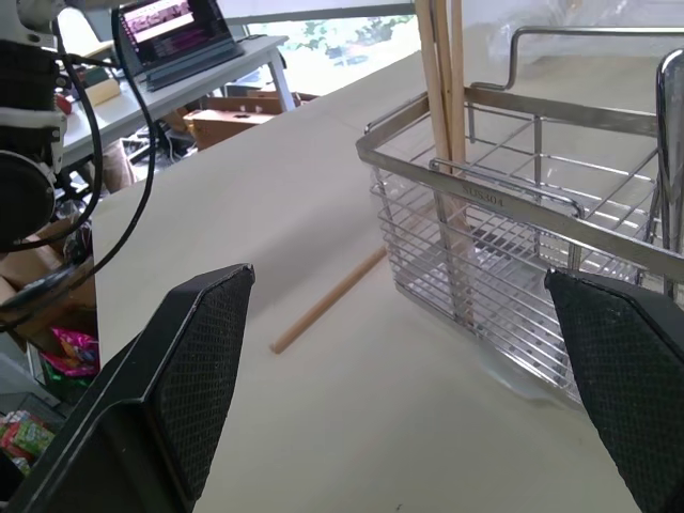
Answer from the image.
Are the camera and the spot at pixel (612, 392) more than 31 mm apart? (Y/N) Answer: Y.
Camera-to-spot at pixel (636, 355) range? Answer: 70 mm.
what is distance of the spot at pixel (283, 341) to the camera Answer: 332 mm.
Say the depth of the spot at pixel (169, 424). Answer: 60 mm.
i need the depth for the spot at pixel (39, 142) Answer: 273 mm.
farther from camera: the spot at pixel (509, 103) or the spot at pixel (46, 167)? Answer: The spot at pixel (46, 167).
